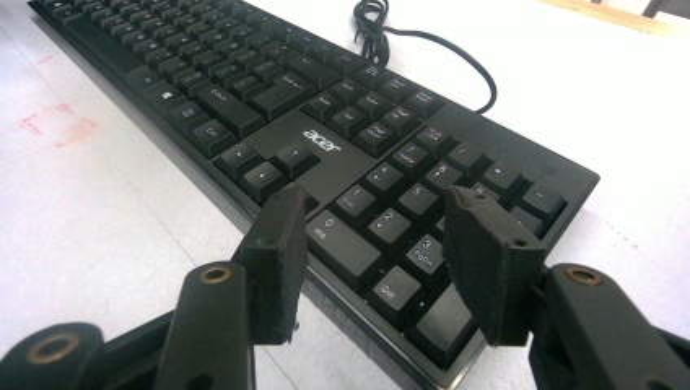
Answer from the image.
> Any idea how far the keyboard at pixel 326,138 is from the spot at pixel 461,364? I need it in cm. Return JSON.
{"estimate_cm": 11.8}
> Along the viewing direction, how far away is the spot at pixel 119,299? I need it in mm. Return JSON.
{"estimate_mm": 143}
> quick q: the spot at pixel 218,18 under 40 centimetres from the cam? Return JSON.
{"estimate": true}
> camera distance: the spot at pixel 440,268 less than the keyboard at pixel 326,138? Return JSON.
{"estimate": true}
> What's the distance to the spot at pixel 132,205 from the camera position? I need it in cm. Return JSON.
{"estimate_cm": 17.5}
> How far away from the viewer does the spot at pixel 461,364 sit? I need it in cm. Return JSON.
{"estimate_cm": 11.4}
